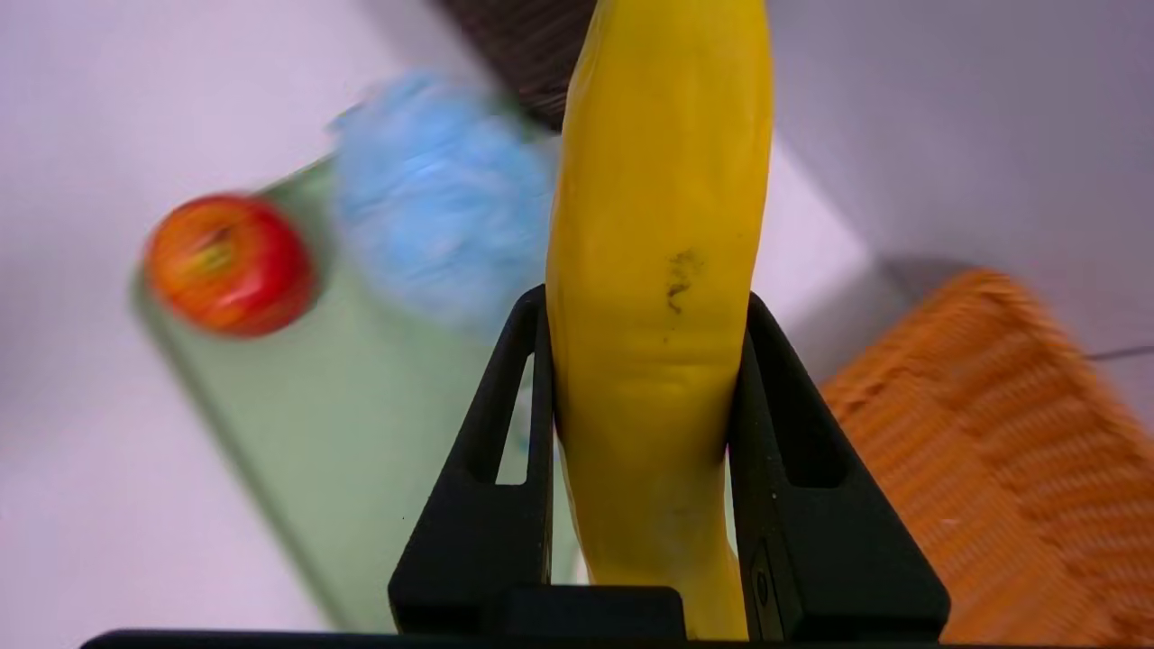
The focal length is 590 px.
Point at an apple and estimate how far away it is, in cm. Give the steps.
Position in the image: (230, 266)
Edges: (190, 201), (267, 334)
Size in the image = sqrt((267 - 190)^2 + (334 - 201)^2) = 154 px
Real size ≈ 7.8 cm
Distance = focal length * real size / size in the image = 590 * 7.8 / 154 = 29.9 cm
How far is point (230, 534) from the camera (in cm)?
32.6
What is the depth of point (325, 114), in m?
0.398
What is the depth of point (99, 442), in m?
0.327
